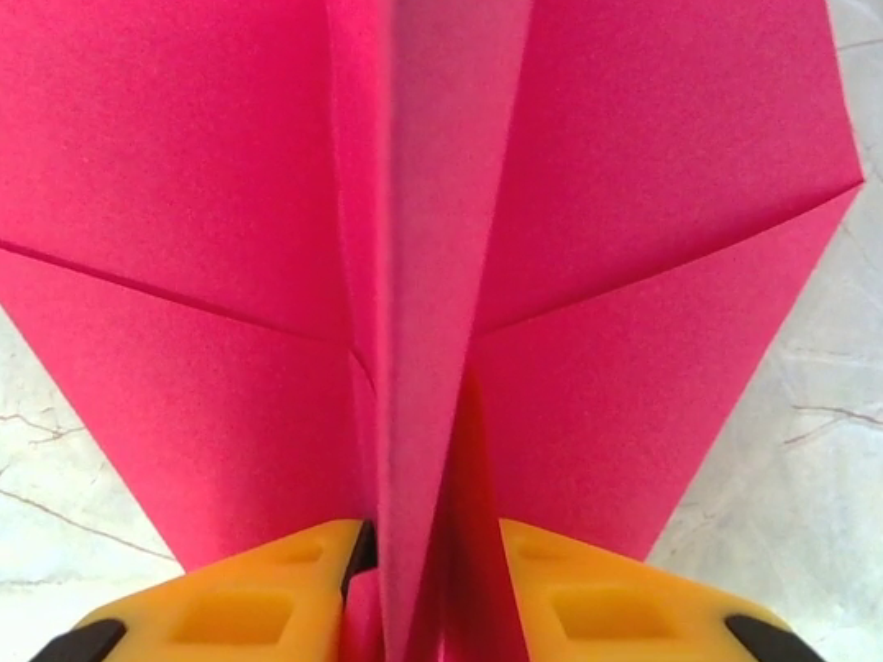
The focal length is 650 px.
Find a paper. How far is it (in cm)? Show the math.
Location: (306, 168)
Edges: (2, 303), (791, 303)
Apparent size = 791 - 2 = 789 px
Real size ~ 10.2 cm
Distance from the camera = focal length * real size / apparent size = 650 * 10.2 / 789 = 8.4 cm
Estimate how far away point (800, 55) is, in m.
0.075
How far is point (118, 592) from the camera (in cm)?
9.8
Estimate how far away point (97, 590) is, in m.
0.098
